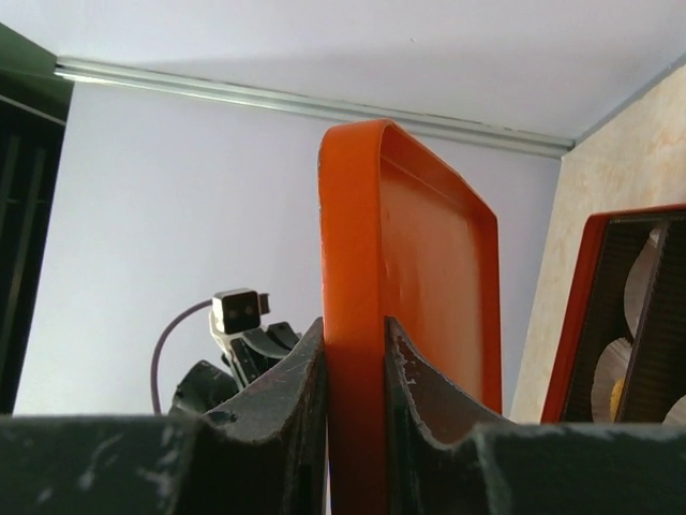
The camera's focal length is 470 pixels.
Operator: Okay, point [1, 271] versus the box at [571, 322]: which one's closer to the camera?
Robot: the box at [571, 322]
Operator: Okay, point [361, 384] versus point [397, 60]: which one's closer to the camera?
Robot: point [361, 384]
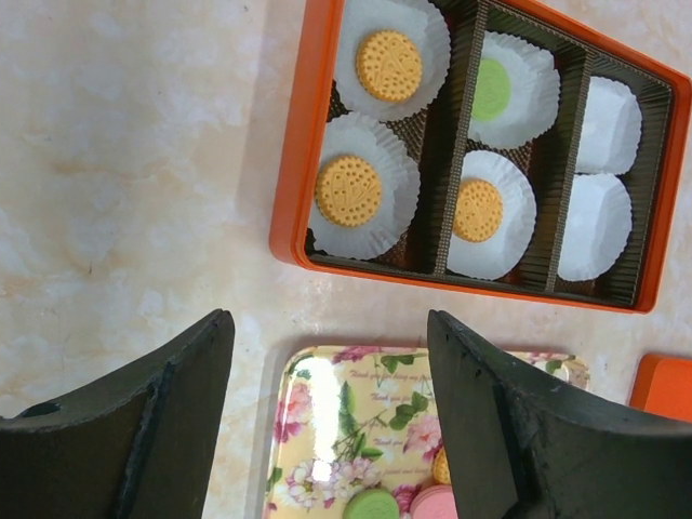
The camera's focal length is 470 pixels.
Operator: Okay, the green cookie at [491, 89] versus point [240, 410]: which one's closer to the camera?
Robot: point [240, 410]
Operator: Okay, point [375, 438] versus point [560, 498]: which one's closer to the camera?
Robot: point [560, 498]
